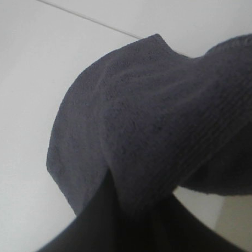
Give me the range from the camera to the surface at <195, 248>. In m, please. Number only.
0.064

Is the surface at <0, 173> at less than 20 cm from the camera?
No.

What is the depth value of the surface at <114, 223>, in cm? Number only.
7.8

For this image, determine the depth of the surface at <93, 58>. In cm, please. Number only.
45.2

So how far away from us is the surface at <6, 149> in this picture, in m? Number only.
0.412

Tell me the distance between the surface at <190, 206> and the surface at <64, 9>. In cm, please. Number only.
38.2

